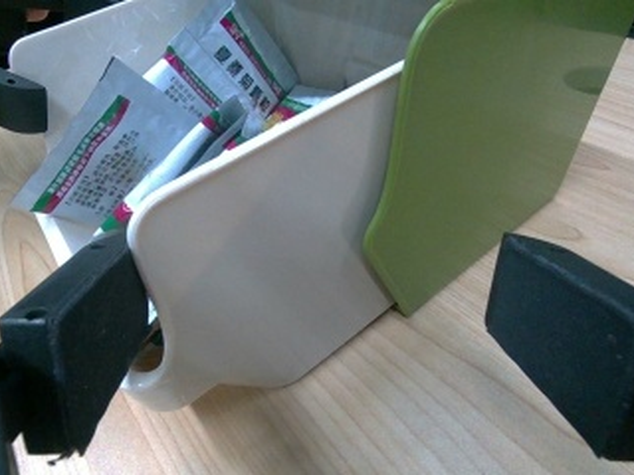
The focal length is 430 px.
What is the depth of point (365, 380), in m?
0.170
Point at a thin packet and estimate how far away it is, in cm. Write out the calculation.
Position in the image: (127, 127)
Opposite edges: (65, 217), (156, 87)
Size in the image = sqrt((156 - 65)**2 + (217 - 87)**2) = 159 px
Actual size ~ 6.6 cm
Distance = focal length * actual size / size in the image = 430 * 6.6 / 159 = 17.8 cm
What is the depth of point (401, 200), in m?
0.129
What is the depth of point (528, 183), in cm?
18.9
